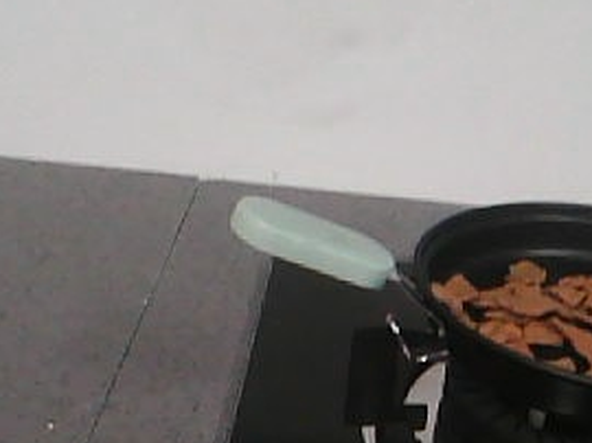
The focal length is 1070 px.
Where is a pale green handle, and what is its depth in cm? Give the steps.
Position in the image: (283, 231)
Edges: (232, 213), (395, 271)
Span in the image = √((395 - 232)² + (271 - 213)²) = 173 px
Real span ≈ 6.5 cm
Depth = focal length · real span / span in the image = 1070 · 6.5 / 173 = 40.2 cm
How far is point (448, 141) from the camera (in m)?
0.701
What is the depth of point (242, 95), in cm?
68.9
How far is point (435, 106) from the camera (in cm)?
68.8
